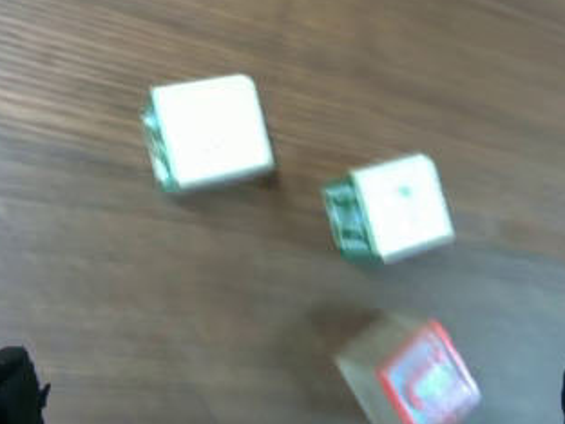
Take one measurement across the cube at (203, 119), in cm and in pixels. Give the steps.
Physical size ~ 3.1 cm
Opposite edges: (196, 83), (217, 184)
Apparent size = sqrt((217 - 196)**2 + (184 - 83)**2) = 103 px
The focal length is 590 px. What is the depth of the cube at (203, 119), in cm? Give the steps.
Distance = focal length * physical size / apparent size = 590 * 3.1 / 103 = 17.8 cm
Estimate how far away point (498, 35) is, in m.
0.260
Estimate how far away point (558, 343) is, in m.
0.249
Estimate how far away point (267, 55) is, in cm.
21.7
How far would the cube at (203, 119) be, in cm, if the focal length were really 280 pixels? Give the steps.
Distance = focal length * physical size / apparent size = 280 * 3.1 / 103 = 8.4 cm
